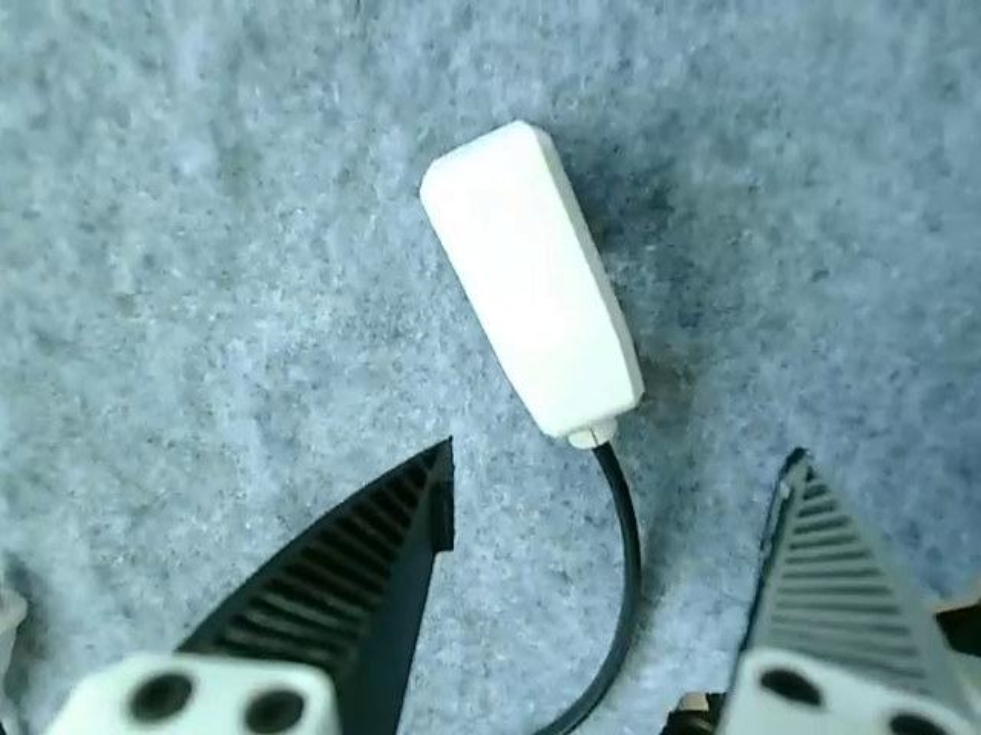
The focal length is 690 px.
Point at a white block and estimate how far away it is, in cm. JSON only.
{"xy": [531, 276], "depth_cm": 10.7}
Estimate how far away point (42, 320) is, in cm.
14.8
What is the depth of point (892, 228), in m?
0.125
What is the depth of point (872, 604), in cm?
8.6
